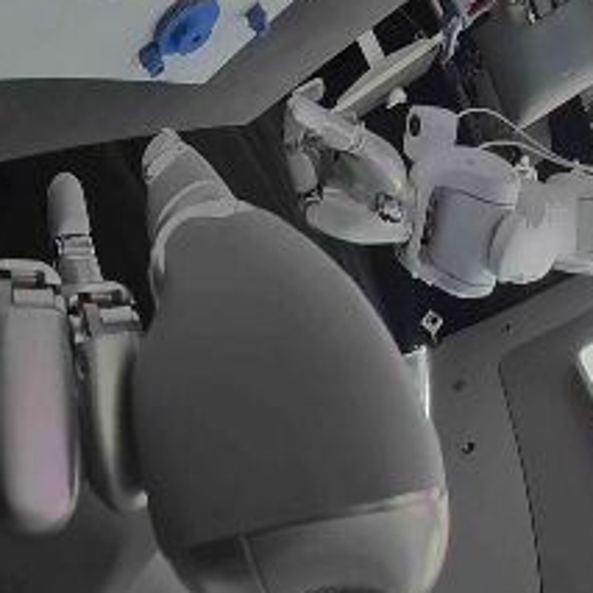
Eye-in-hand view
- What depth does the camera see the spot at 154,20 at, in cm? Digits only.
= 24.9
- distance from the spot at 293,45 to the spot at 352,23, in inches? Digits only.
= 5.4
